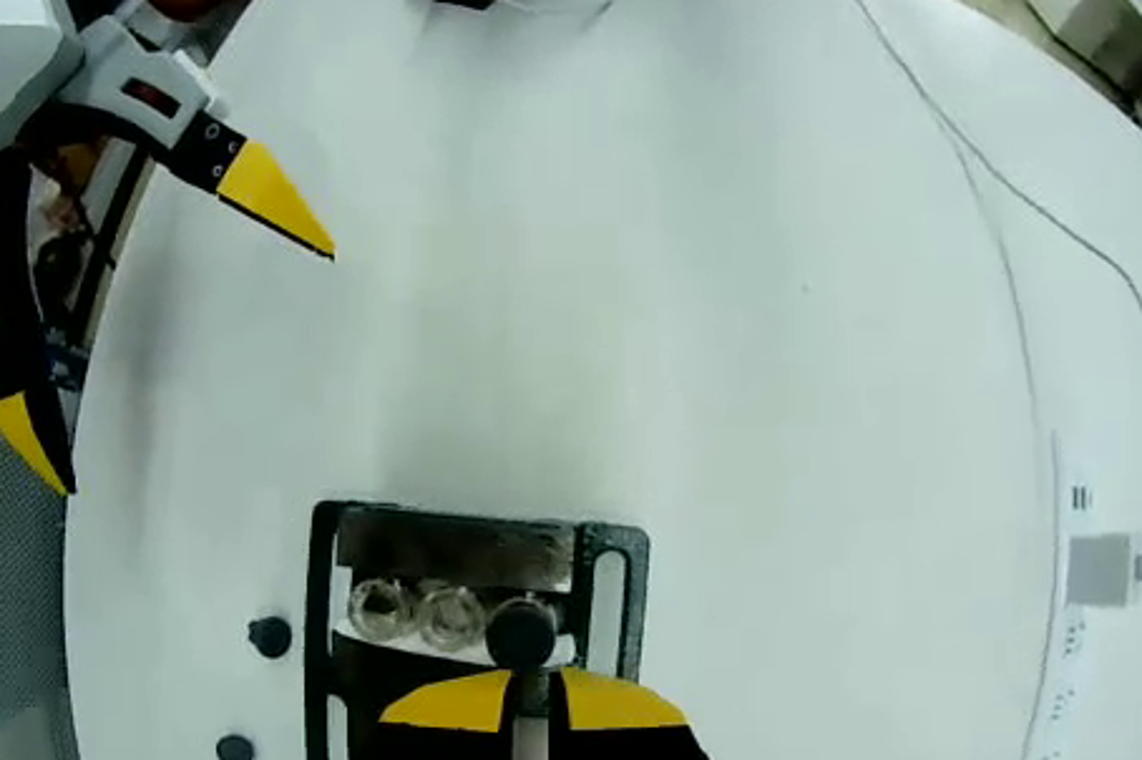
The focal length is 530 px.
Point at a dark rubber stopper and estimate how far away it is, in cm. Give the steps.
Position in the image: (524, 625)
Opposite edges: (486, 635), (554, 635)
Apparent span = 554 - 486 = 68 px
Actual span ≈ 1.9 cm
Depth = focal length · actual span / apparent span = 530 · 1.9 / 68 = 14.8 cm
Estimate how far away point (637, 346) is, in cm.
21.8
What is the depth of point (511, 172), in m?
0.24
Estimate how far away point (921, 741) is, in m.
0.17
